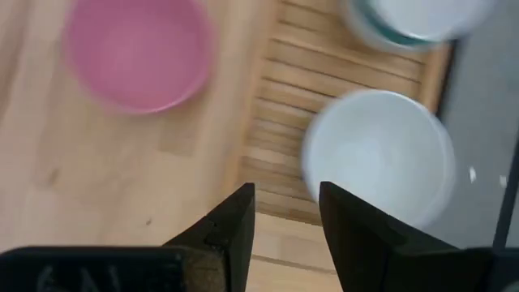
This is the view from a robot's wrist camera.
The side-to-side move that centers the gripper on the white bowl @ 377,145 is 4.6 inches to the right.
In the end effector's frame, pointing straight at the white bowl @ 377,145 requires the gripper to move down.
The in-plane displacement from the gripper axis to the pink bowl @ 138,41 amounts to 6.5 inches to the left and 2.6 inches up.
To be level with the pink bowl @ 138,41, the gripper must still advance 10.1 inches.
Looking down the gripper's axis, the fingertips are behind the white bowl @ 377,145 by 6.7 inches.
